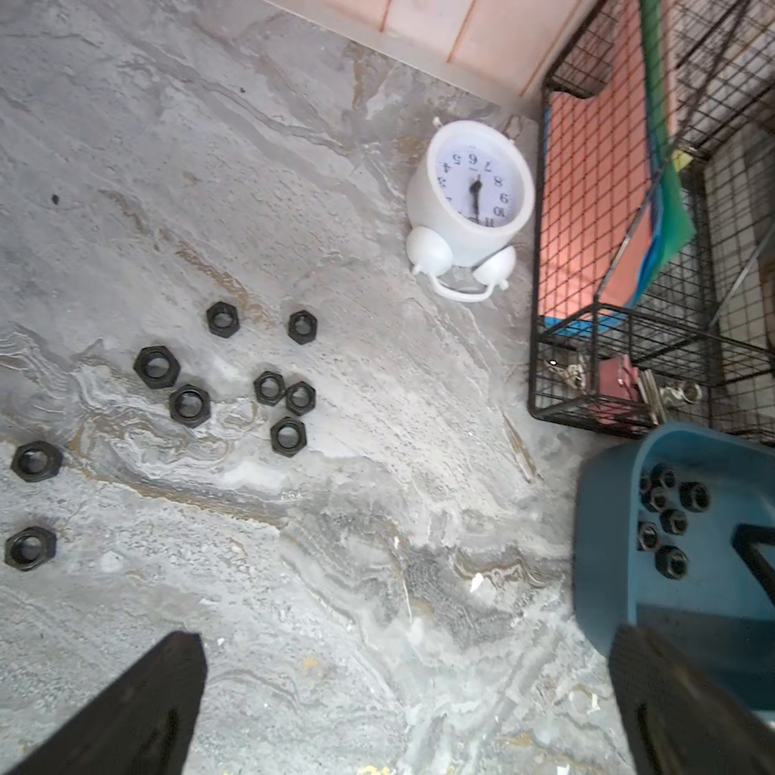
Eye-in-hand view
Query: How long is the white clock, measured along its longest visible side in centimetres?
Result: 11.9cm end to end.
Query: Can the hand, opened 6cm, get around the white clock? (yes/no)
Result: No.
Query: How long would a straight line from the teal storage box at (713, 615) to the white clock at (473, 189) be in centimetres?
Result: The distance is about 36.0cm.
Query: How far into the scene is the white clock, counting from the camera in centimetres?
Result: Close to 31.4cm.
